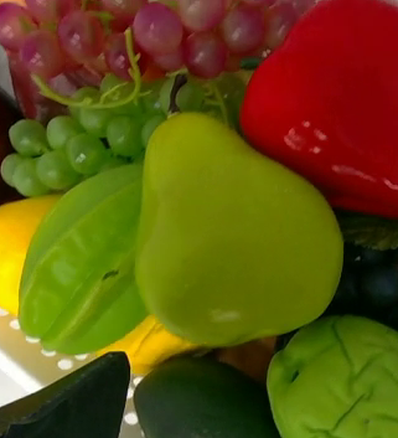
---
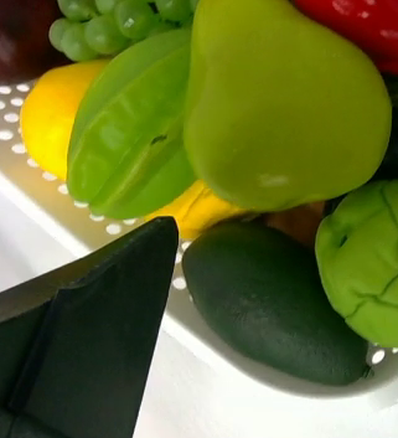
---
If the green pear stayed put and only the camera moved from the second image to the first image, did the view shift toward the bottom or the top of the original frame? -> the top
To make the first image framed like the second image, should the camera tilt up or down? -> down
